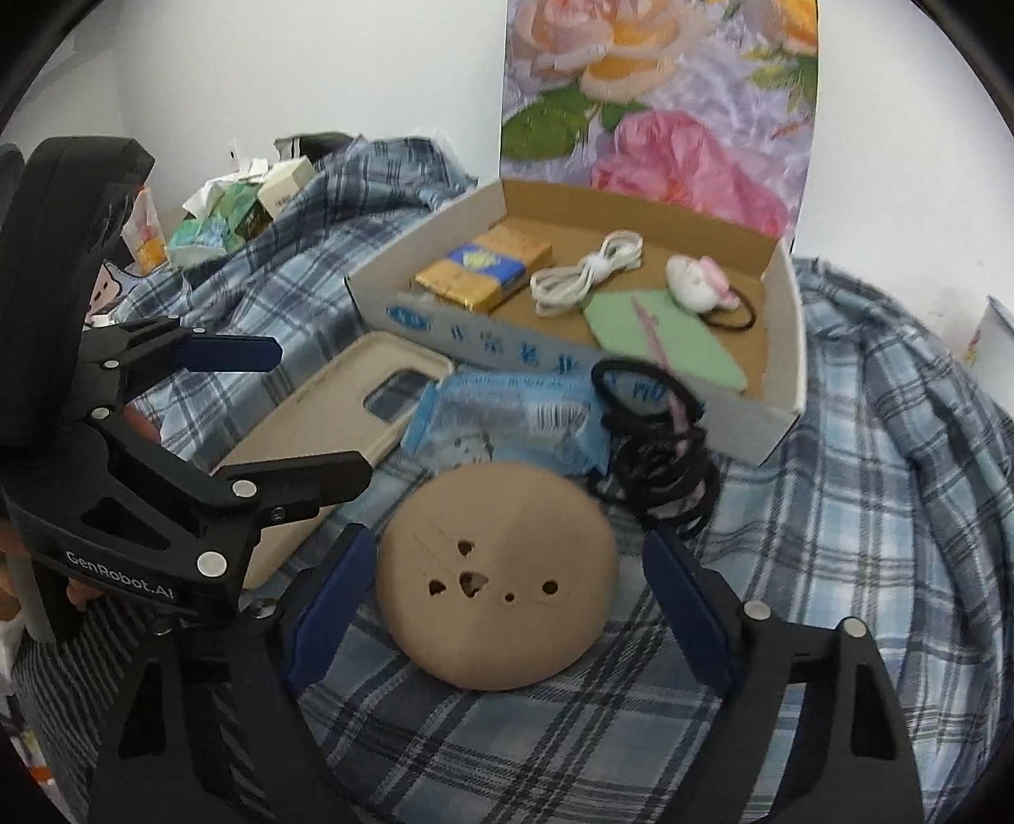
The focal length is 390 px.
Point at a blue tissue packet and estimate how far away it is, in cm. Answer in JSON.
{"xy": [544, 421], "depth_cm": 13.6}
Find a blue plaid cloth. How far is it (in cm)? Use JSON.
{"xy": [815, 521], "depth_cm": 12.5}
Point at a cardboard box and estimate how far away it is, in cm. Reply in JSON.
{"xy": [748, 424], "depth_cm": 13.3}
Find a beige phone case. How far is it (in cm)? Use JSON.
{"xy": [325, 416], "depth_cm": 18.4}
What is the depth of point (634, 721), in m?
0.091
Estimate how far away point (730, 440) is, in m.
0.144
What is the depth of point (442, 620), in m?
0.106
